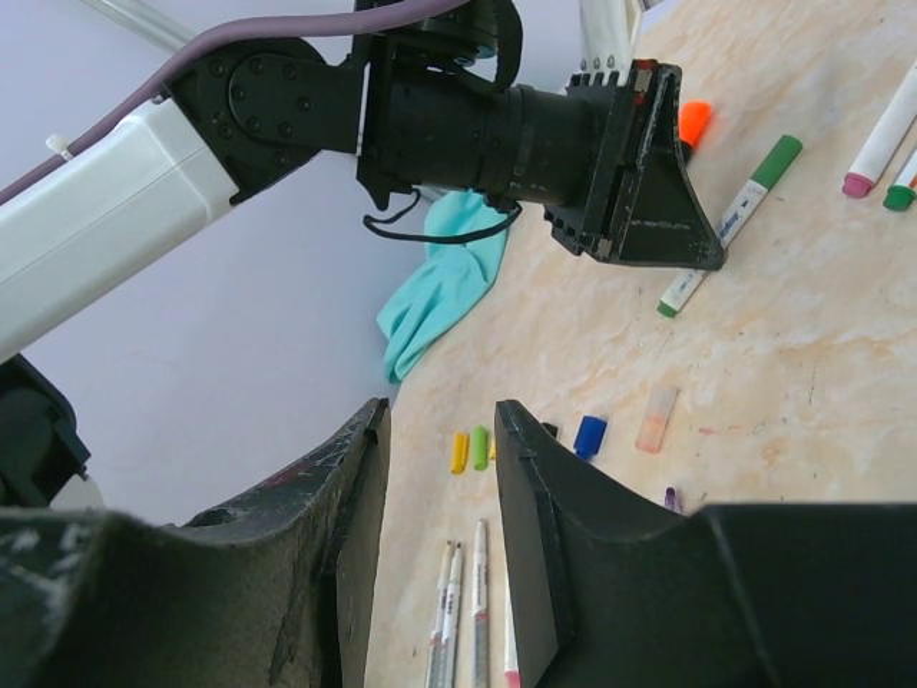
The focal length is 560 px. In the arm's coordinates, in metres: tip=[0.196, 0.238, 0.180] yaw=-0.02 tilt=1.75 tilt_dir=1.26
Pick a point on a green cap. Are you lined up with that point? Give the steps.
Green cap: pixel (784, 151)
Where the gripper would land if lowered straight down: (849, 626)
Gap right in the image ~ 0.129 m, after correcting for the viewing angle (in raw pixels, the point is left of the landing spot)
Gap up in the image ~ 0.212 m
Image right, in the arm's axes = (cos(yaw), sin(yaw)) = (cos(-0.02), sin(-0.02)) = (1.000, -0.020)
Image up, in the arm's axes = (-sin(yaw), cos(yaw)) = (0.020, 1.000)
Move = gap right * image right + gap up * image up = 0.129 * (1.000, -0.020) + 0.212 * (0.020, 1.000) = (0.133, 0.209) m
Target = tip + move = (0.196, 0.238) + (0.133, 0.209) = (0.329, 0.447) m
Length of the move = sqrt(0.133**2 + 0.209**2) = 0.248 m
Lined up (within 0.02 m)? 0.248 >= 0.02, so no
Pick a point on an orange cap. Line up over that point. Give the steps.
Orange cap: pixel (695, 113)
Where the gripper would land if lowered straight down: (849, 626)
Gap right in the image ~ 0.128 m, after correcting for the viewing angle (in raw pixels, the point is left of the landing spot)
Gap up in the image ~ 0.323 m
Image right, in the arm's axes = (cos(yaw), sin(yaw)) = (cos(-0.02), sin(-0.02)) = (1.000, -0.020)
Image up, in the arm's axes = (-sin(yaw), cos(yaw)) = (0.020, 1.000)
Move = gap right * image right + gap up * image up = 0.128 * (1.000, -0.020) + 0.323 * (0.020, 1.000) = (0.134, 0.320) m
Target = tip + move = (0.196, 0.238) + (0.134, 0.320) = (0.330, 0.558) m
Length of the move = sqrt(0.134**2 + 0.320**2) = 0.347 m
Lined up before moving (within 0.02 m)? 0.347 >= 0.02, so no
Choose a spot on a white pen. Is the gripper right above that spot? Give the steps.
White pen: pixel (479, 609)
Where the gripper would land if lowered straight down: (849, 626)
Gap right in the image ~ -0.205 m
Gap up in the image ~ 0.122 m
Image right, in the arm's axes = (cos(yaw), sin(yaw)) = (cos(-0.02), sin(-0.02)) = (1.000, -0.020)
Image up, in the arm's axes = (-sin(yaw), cos(yaw)) = (0.020, 1.000)
Move = gap right * image right + gap up * image up = -0.205 * (1.000, -0.020) + 0.122 * (0.020, 1.000) = (-0.203, 0.126) m
Target = tip + move = (0.196, 0.238) + (-0.203, 0.126) = (-0.007, 0.364) m
Length of the move = sqrt((-0.203)**2 + 0.126**2) = 0.239 m
Lined up (within 0.02 m)? 0.239 >= 0.02, so no
